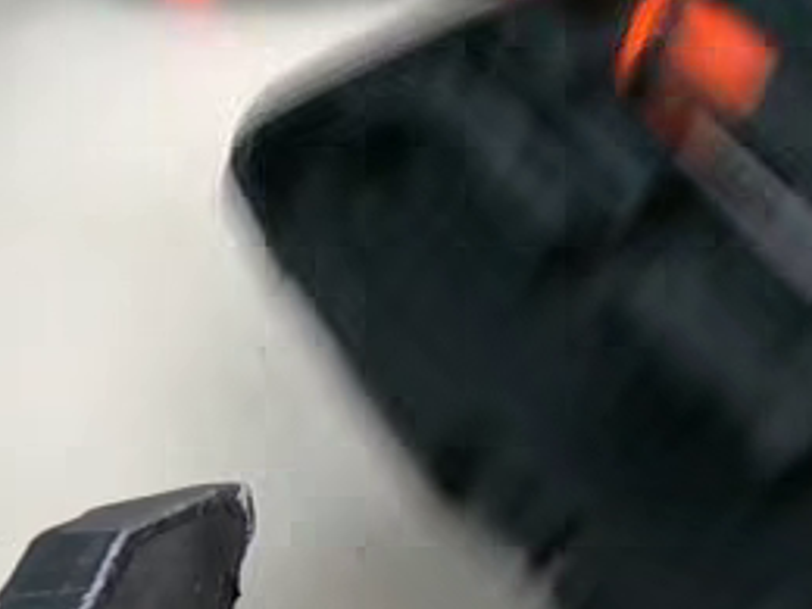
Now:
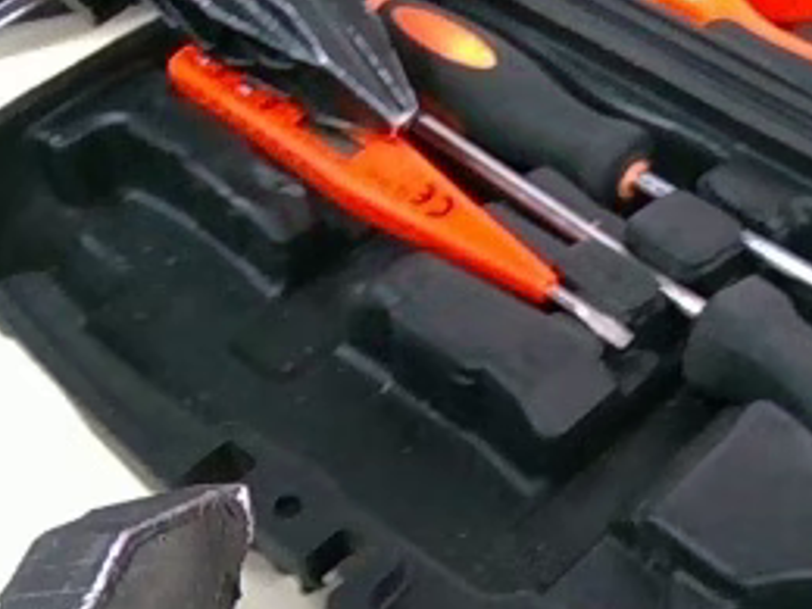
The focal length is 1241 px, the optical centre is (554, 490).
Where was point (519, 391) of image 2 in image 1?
[753, 408]
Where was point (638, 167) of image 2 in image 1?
out of view
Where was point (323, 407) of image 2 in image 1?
[566, 385]
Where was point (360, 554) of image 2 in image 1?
[588, 537]
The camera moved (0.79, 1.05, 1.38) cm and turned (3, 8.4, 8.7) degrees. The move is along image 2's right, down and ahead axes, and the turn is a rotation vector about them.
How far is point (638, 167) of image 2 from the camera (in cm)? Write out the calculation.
Match in image 1: out of view, so can't triangulate
Depth by eye ≈ 26.4 cm
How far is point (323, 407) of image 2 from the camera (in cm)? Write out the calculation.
Match in image 1: (566, 385)
Lens distortion: small
Without the rotation = (566, 385) rotated by (-3, -8.4, -8.7) degrees = (373, 463)
Shift in y = 463 - 407 = 56 px
Pixels from centre = 463 - 490 = -27 px
Depth = (focal length * move down - pixels from centre * move ahead) / shift = (1241 * 1.05 - (-27) * 1.38) / 56 = (1303.05 - (-37.26)) / 56 = 1340.31 / 56 = 23.9 cm
